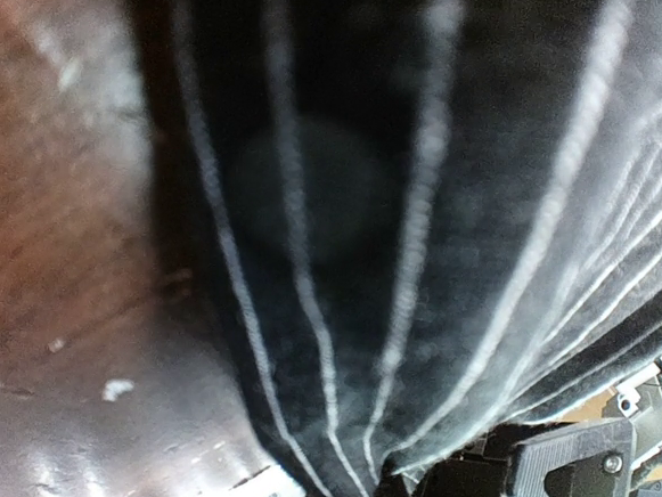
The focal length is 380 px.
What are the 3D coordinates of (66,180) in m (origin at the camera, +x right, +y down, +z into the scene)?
(-0.016, -0.004, 0.020)

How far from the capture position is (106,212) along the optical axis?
0.077ft

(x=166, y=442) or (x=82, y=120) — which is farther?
(x=166, y=442)

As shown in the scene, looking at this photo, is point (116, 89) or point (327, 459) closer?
point (116, 89)

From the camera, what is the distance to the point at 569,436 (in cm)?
9.1

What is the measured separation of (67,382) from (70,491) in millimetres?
45

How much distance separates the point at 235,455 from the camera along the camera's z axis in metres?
0.102

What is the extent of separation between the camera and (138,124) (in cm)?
2.1

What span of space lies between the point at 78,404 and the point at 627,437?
16.0cm

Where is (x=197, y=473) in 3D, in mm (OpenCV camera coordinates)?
(-40, 65, 94)

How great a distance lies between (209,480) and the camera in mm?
112

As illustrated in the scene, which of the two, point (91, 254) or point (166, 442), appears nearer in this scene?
point (91, 254)

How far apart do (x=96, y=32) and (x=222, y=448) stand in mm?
96

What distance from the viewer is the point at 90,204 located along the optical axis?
0.022m

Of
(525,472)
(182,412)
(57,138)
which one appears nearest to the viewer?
(57,138)

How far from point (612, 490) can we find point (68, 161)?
6.07 inches

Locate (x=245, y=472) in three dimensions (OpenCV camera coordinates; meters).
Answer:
(-0.036, 0.091, 0.136)

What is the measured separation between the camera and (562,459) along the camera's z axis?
0.288 ft

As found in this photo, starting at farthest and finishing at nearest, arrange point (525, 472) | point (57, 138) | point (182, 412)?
1. point (525, 472)
2. point (182, 412)
3. point (57, 138)

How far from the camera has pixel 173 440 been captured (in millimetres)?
63

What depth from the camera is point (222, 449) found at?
0.288 feet

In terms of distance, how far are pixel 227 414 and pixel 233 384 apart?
0.014 m
